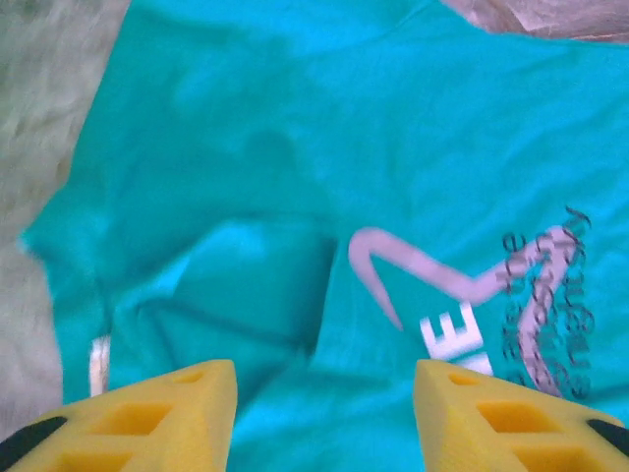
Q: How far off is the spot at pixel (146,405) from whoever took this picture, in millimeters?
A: 72 millimeters
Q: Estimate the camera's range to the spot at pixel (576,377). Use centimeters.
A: 22.4 centimeters
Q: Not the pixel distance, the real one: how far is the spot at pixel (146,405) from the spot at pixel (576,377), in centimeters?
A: 24.4 centimeters
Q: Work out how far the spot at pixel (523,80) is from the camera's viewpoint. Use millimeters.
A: 231 millimeters
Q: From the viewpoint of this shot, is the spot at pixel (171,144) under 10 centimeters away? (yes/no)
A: No
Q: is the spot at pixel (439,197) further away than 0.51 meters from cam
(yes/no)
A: No
